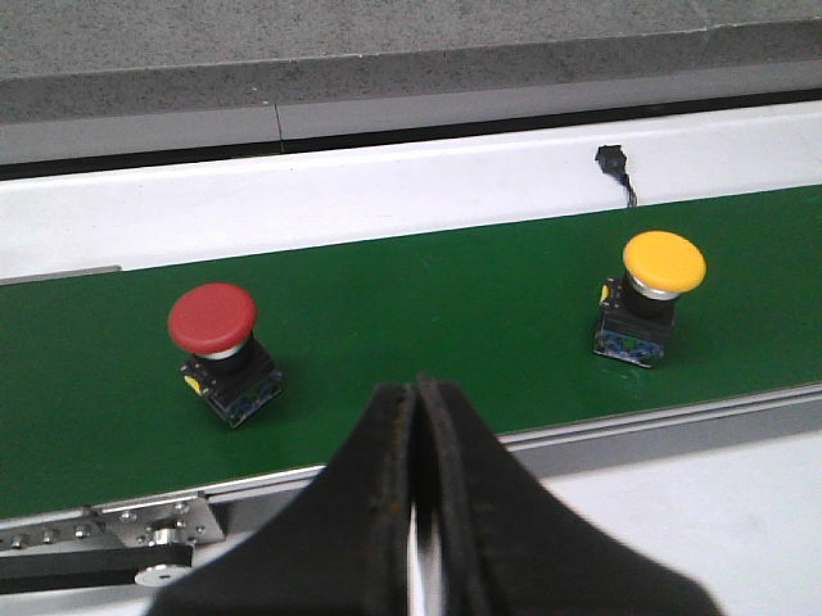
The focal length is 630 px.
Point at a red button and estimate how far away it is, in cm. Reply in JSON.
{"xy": [212, 317], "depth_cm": 28.7}
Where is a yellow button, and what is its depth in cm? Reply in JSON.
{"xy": [660, 257], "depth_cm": 31.6}
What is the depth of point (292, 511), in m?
0.073
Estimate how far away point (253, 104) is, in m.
0.522
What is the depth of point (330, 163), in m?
0.562
